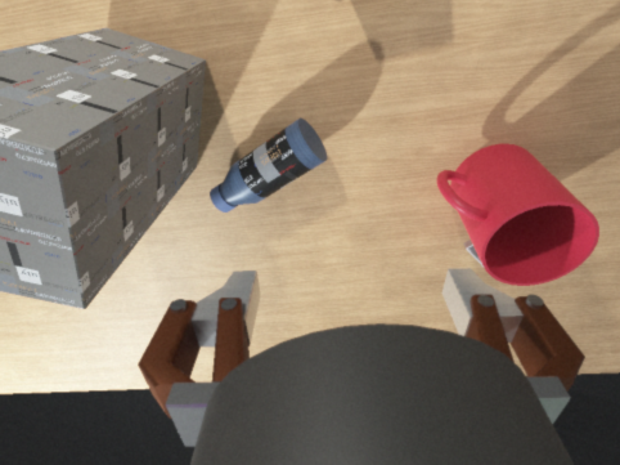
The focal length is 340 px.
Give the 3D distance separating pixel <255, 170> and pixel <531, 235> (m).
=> 0.282
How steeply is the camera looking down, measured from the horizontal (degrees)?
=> 52
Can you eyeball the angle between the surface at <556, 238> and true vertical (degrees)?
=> 0
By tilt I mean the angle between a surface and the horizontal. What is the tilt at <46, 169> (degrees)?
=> 0
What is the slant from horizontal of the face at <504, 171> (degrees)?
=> 90
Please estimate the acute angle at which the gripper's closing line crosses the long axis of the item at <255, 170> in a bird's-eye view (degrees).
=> 35
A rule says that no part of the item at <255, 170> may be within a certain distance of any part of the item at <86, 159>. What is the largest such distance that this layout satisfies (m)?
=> 0.025
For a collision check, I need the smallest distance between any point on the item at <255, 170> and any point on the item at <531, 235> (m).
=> 0.105
